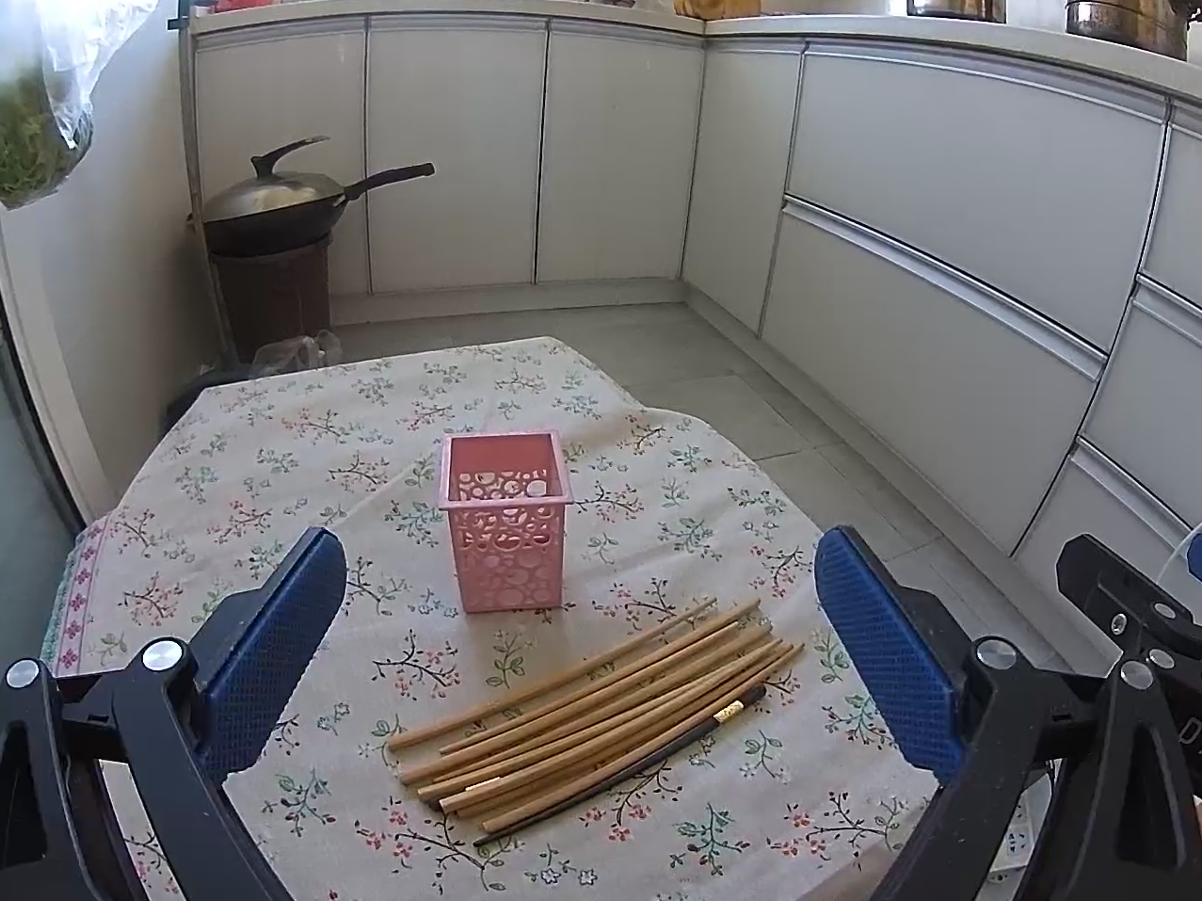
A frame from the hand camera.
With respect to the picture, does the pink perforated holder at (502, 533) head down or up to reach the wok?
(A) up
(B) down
A
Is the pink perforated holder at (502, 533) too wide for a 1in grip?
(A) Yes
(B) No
A
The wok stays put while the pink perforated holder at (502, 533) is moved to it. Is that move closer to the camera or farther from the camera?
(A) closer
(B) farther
B
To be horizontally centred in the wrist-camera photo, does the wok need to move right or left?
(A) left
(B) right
B
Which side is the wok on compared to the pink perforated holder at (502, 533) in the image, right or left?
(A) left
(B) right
A
